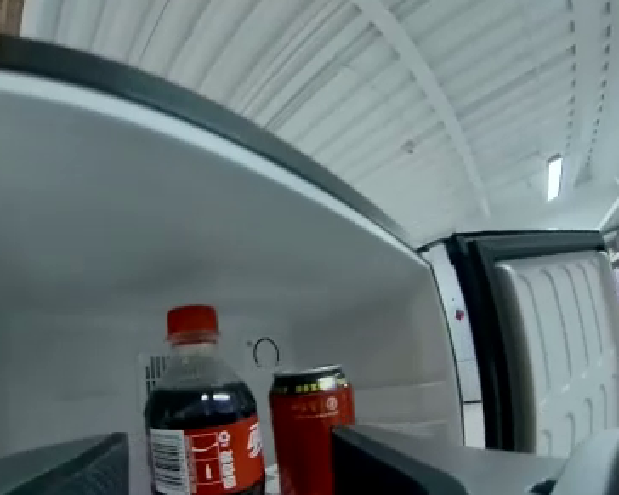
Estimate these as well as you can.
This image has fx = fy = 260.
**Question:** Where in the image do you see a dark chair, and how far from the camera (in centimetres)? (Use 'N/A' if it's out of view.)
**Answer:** N/A

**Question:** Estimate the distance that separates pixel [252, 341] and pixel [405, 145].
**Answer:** ~264.5 cm.

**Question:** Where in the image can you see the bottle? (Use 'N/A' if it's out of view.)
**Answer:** [208, 468]

